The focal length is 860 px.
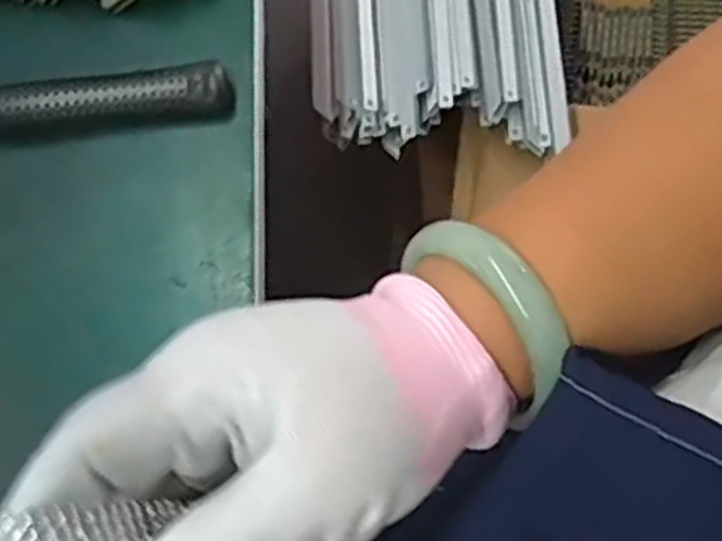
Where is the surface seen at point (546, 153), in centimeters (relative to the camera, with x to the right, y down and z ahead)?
(12.8, -8.1, 58.8)

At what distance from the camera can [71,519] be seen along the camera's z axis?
20.9cm

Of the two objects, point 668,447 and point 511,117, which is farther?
point 511,117

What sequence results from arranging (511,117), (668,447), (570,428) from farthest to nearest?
1. (511,117)
2. (570,428)
3. (668,447)

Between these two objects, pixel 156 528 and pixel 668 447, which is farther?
pixel 156 528

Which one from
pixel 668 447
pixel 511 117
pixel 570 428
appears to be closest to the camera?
pixel 668 447

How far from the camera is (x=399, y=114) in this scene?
577 mm

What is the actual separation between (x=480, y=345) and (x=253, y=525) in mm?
77

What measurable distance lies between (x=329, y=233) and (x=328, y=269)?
3.9 centimetres

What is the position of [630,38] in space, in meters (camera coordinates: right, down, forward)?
(0.252, -0.217, 0.789)

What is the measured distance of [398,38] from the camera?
593mm

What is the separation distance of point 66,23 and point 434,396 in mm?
318

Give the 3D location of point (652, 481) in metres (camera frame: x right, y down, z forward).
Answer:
(0.066, 0.048, 0.192)

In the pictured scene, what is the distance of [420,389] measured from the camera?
0.23 metres

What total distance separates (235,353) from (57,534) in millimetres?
58

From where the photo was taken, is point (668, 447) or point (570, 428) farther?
point (570, 428)

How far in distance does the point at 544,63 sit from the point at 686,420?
0.44 meters

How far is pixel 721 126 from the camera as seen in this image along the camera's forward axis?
26.4cm

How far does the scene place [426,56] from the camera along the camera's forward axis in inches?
23.11

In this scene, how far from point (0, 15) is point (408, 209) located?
515 mm

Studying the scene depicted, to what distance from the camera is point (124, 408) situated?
0.21 meters

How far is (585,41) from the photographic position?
0.80 metres

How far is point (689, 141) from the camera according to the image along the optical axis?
0.877 feet
